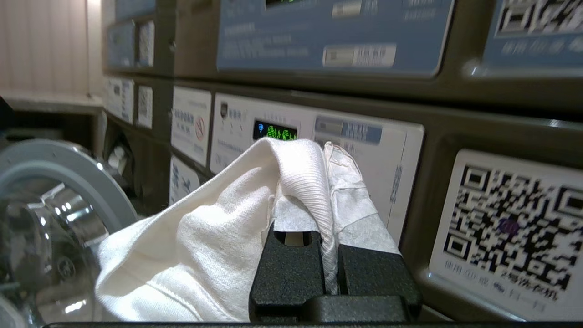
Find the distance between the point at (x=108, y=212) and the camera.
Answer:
The distance between the lens and the point at (x=108, y=212) is 0.558 metres.
